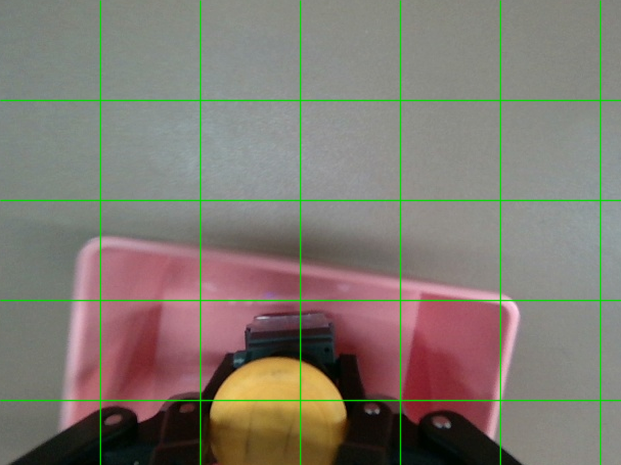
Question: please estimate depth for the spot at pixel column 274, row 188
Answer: 0.190m.

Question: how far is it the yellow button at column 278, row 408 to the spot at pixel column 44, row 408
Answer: 0.148m.

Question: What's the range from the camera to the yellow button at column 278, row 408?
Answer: 0.105m.

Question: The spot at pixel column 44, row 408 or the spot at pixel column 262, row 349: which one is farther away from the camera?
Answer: The spot at pixel column 44, row 408.

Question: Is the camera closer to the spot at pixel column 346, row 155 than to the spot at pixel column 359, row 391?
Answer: No.

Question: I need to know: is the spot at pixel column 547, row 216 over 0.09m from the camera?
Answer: Yes.

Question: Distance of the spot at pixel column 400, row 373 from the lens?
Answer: 0.202m.

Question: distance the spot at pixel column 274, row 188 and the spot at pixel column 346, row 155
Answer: 0.038m.

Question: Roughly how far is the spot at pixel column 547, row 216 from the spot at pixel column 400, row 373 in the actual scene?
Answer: 0.113m.

